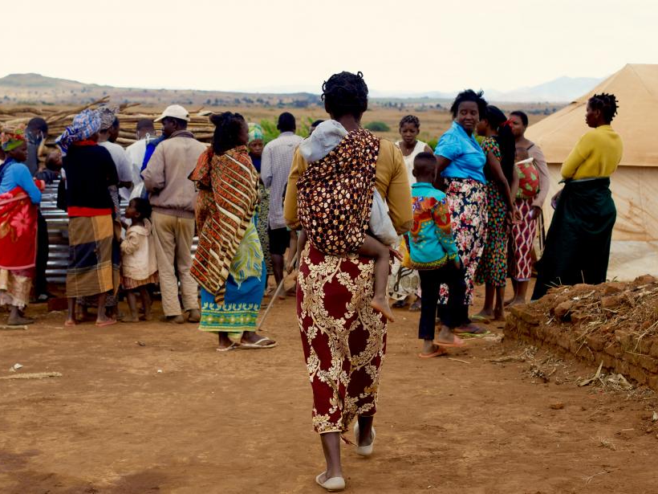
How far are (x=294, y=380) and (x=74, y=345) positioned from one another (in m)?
2.37

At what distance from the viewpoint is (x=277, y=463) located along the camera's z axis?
4.74m

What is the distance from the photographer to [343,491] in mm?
4277

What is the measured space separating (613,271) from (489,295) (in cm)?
334

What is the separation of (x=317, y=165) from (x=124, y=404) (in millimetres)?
2562

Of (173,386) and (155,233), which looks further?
(155,233)

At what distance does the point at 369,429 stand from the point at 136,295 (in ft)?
20.5

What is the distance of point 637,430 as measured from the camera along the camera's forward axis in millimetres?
5037

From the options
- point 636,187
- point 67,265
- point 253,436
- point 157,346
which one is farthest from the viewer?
point 636,187

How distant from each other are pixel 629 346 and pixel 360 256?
2.37m

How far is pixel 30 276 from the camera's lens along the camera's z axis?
349 inches

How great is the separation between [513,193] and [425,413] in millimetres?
3123

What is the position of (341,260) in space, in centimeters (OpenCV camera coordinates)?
(6, 6, 432)

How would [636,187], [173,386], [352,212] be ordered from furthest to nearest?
[636,187], [173,386], [352,212]

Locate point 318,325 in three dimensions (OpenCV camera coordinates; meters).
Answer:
(-0.05, 0.38, 4.37)

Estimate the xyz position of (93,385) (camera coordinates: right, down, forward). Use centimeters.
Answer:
(-169, 99, 650)

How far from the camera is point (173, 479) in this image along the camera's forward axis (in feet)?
14.7

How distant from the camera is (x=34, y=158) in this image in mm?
10014

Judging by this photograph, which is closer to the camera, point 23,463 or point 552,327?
point 23,463

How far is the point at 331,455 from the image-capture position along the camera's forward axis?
4299mm

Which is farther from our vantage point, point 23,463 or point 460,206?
point 460,206

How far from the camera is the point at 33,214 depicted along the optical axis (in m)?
8.80

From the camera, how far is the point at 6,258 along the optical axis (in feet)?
28.7
